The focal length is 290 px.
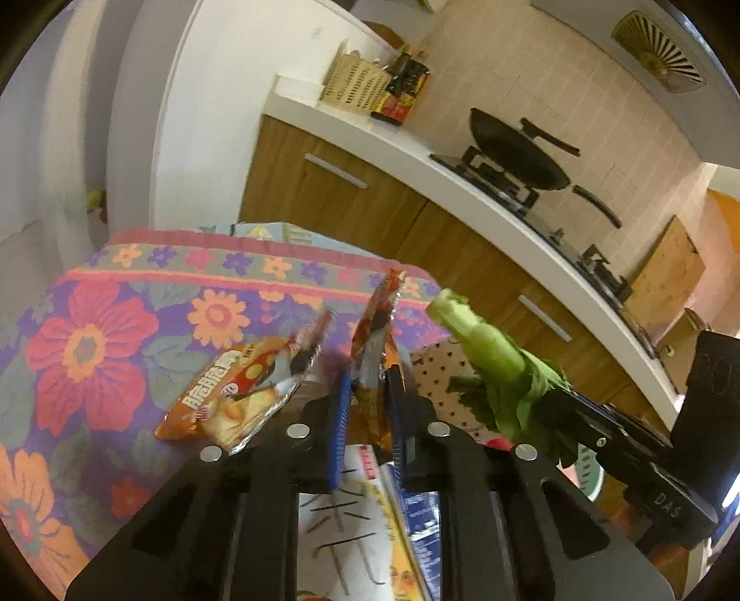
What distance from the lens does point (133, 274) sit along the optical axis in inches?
7.07

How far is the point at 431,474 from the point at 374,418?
0.051 meters

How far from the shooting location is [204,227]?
25.4cm

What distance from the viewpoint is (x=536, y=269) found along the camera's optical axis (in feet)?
1.354

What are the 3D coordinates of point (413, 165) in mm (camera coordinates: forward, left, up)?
(422, -71, 230)

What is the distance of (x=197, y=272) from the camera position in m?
0.214

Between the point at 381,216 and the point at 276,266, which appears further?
the point at 381,216

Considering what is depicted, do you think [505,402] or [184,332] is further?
[184,332]

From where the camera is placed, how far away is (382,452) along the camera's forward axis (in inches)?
4.79

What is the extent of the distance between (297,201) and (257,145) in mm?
170

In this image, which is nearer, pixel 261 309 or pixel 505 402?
pixel 505 402

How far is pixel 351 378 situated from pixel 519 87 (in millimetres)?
1059

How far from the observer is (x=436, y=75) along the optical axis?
0.735 m

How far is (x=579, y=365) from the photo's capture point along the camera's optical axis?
46.0 centimetres

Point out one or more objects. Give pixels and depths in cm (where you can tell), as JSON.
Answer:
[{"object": "flowered table", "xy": [116, 324]}, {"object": "tea drink carton", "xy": [350, 522], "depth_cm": 8.9}, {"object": "kitchen counter", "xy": [461, 185], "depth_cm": 41.1}, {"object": "orange snack wrapper", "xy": [374, 332], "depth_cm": 12.3}, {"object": "wok", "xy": [516, 153], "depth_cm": 50.3}]

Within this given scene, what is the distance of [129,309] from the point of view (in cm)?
16.0

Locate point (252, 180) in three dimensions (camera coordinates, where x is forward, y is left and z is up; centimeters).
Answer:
(57.5, 27.2, 29.2)

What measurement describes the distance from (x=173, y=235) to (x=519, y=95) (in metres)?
1.040
